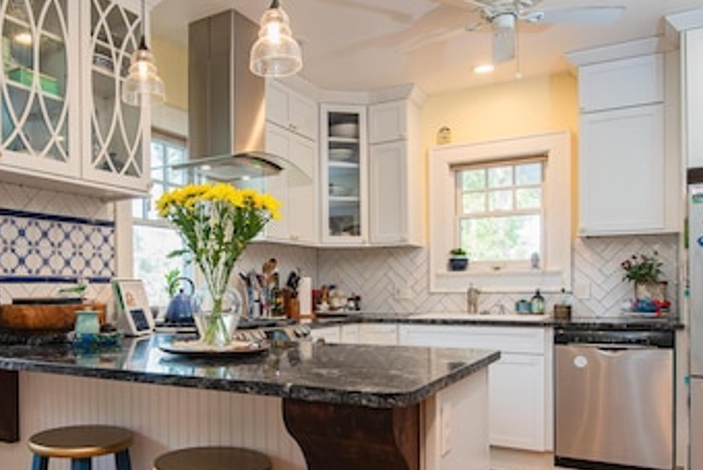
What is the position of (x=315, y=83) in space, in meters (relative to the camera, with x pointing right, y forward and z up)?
(-0.30, 4.45, 1.07)

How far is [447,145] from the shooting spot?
192 inches

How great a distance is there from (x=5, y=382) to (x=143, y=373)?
3.28 feet

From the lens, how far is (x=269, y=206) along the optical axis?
5.73 feet

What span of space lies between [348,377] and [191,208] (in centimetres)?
73

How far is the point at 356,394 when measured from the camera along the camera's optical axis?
1.16m

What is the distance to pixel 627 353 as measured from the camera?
3700mm

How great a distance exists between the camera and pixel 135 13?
2.77 meters

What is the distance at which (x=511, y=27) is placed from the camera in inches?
129

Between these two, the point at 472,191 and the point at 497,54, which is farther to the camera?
the point at 472,191

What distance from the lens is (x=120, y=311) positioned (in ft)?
7.63

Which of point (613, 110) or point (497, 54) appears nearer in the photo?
point (497, 54)

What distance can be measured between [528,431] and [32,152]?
10.6 ft

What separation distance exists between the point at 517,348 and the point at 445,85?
1987 mm

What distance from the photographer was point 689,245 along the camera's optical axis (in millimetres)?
3550

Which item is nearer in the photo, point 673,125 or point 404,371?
point 404,371

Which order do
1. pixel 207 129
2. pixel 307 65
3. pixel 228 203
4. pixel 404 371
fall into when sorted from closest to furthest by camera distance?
pixel 404 371 < pixel 228 203 < pixel 207 129 < pixel 307 65

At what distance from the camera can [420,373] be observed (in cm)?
140

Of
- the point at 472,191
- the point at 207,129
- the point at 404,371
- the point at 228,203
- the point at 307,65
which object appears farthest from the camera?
the point at 472,191

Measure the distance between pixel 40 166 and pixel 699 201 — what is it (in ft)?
10.6

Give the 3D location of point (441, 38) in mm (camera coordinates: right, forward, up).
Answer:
(472, 3790, 1121)

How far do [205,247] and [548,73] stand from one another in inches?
140

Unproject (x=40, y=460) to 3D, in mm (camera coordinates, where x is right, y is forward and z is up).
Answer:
(-931, 1602, -676)
